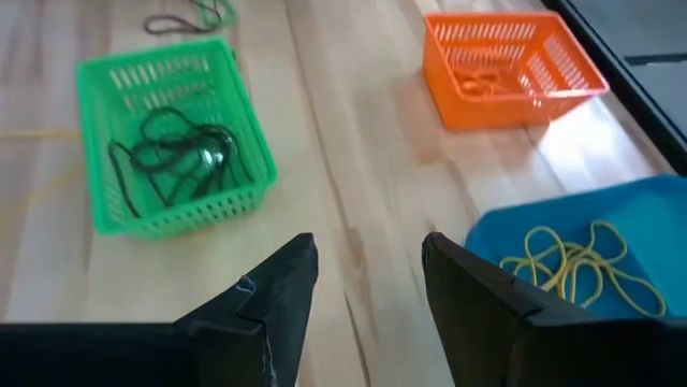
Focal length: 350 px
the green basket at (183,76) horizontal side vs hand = Left
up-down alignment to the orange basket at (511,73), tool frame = Up by 4.1 cm
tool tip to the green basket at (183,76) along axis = 22.3 cm
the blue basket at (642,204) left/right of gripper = Right
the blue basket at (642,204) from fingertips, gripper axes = Right by 23.3 cm, down by 5.4 cm, forward by 16.3 cm
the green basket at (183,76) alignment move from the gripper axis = Left by 15.0 cm, up by 4.1 cm
